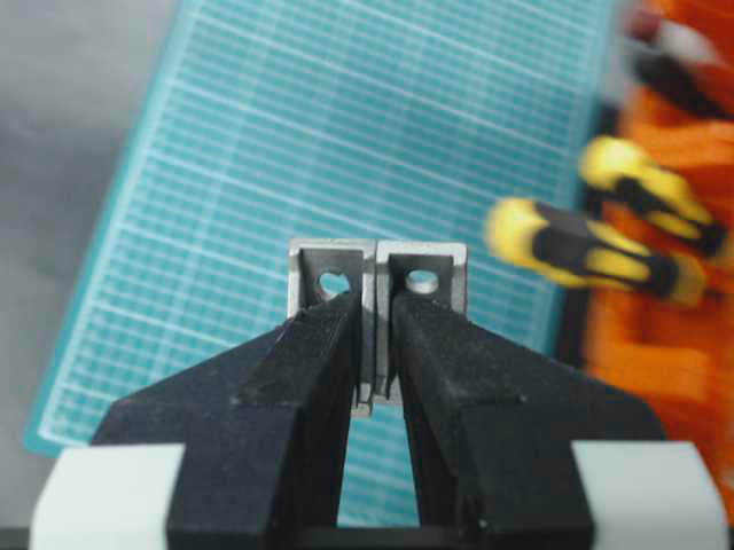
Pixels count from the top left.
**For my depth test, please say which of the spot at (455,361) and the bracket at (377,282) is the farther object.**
The bracket at (377,282).

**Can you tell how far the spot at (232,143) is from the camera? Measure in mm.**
459 mm.

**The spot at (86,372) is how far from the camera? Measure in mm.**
422 mm.

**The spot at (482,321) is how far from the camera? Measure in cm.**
47.6 cm.

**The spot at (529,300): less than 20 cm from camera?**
No.

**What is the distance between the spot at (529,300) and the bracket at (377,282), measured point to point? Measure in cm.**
36.1 cm.

